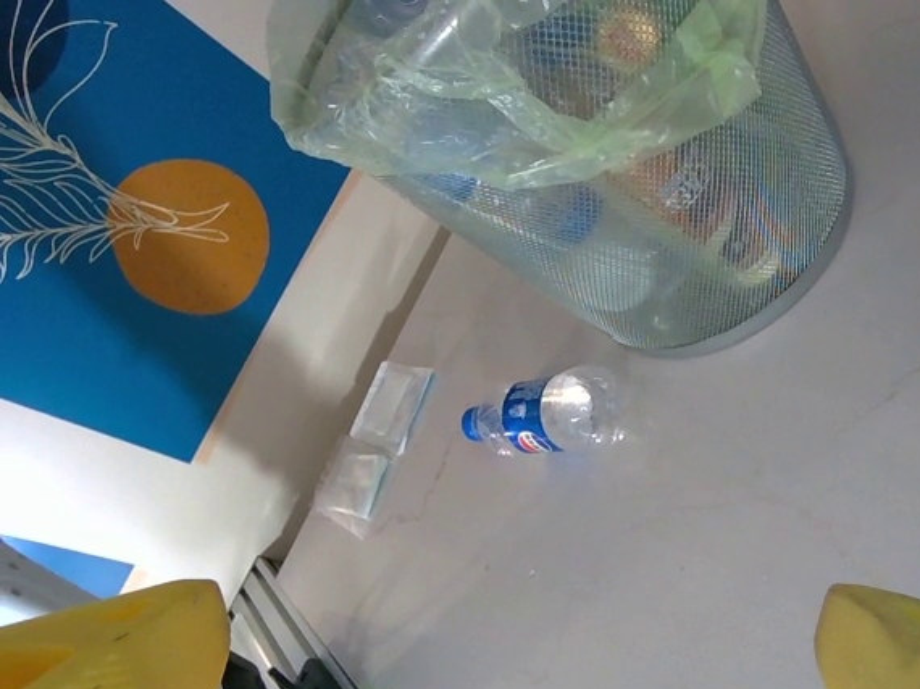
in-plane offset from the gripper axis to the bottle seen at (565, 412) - 3 centimeters right, 14 centimeters down
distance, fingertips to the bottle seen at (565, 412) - 35 centimeters
